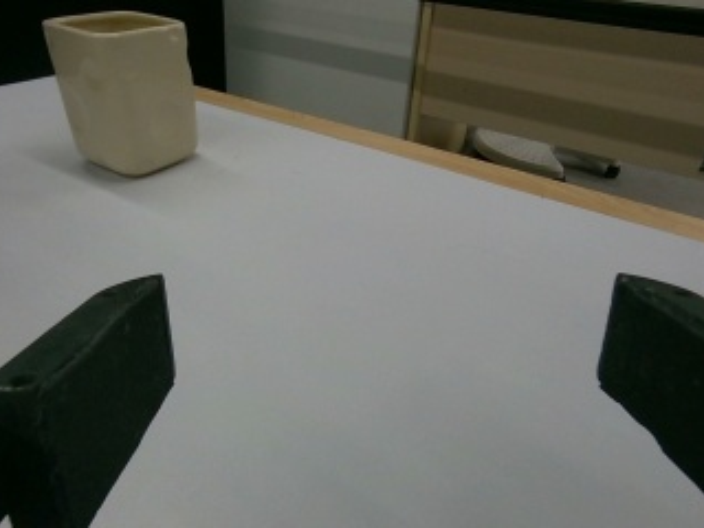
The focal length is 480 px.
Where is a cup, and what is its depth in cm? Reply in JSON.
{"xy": [117, 49], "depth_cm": 32.2}
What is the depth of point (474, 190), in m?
0.396
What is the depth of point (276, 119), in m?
0.564
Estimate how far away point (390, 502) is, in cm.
17.3
